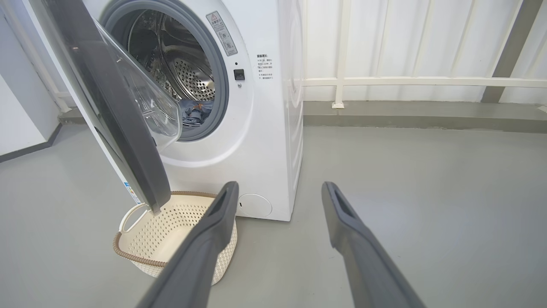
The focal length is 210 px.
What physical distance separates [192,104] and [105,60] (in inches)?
17.76

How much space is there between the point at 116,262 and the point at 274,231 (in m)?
0.451

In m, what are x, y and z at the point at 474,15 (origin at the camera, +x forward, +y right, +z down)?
(0.813, 0.832, -0.564)

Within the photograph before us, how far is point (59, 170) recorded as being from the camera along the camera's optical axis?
1011 millimetres

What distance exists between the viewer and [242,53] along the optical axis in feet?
1.310

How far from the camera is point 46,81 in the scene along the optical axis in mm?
1336

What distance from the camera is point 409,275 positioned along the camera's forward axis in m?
0.465

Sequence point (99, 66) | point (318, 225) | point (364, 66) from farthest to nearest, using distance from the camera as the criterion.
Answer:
point (364, 66), point (318, 225), point (99, 66)

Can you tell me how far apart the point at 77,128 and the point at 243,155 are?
157.3 centimetres

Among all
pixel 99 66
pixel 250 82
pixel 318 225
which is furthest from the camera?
pixel 318 225

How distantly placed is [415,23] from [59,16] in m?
1.180

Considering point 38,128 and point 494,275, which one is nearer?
point 494,275

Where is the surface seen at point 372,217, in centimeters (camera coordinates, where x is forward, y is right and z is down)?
(62.0, 29.9, 19.2)

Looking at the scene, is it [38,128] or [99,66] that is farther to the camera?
[38,128]

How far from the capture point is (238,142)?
0.500 meters

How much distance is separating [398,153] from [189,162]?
0.830 m

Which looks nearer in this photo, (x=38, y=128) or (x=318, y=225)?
(x=318, y=225)

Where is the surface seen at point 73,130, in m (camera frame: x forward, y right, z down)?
(1.410, -1.364, -0.153)

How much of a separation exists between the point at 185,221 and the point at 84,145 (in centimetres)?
103.3

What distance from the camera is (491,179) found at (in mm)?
696

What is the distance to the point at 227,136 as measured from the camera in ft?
1.688

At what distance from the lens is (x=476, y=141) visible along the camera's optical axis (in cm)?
91.8

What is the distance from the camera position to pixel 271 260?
536 millimetres
